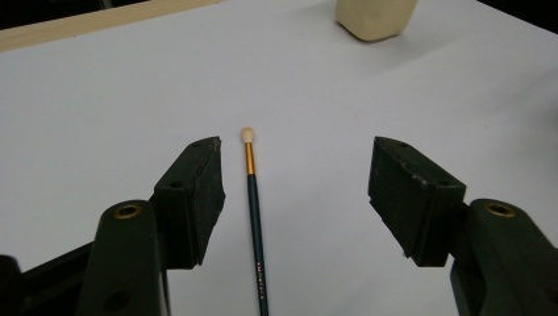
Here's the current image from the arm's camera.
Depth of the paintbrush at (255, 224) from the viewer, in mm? 211mm.
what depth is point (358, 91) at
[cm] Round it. It's about 32cm away.
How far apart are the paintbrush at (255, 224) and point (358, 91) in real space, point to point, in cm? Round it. ~20cm
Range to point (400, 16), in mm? About 362mm from the camera.
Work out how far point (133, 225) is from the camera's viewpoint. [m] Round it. The depth is 0.07m.
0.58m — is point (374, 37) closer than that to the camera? yep
